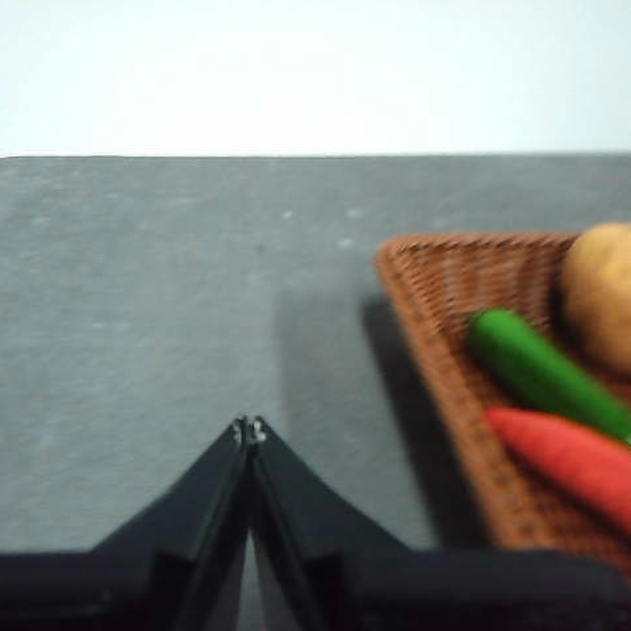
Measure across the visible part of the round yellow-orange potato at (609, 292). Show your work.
Physical size ≈ 8.5 cm
Edge pixels: (609, 224), (609, 367)
Apparent size = 367 - 224 = 143 px
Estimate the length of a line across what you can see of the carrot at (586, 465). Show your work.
Physical size ≈ 3.0 cm
Edge pixels: (568, 490), (607, 437)
Apparent size = √((607 - 568)² + (490 - 437)²) = 66 px
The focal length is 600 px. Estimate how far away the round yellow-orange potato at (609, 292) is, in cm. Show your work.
Distance = focal length · physical size / apparent size = 600 · 8.5 / 143 = 35.7 cm
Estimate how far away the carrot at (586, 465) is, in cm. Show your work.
Distance = focal length · physical size / apparent size = 600 · 3.0 / 66 = 27.3 cm
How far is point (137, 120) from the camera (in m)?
0.73
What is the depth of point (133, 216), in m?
0.58
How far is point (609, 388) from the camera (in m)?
0.34
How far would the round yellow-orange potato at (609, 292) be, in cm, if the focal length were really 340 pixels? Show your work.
Distance = focal length · physical size / apparent size = 340 · 8.5 / 143 = 20.2 cm
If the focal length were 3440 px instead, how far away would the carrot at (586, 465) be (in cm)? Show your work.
Distance = focal length · physical size / apparent size = 3440 · 3.0 / 66 = 156.4 cm
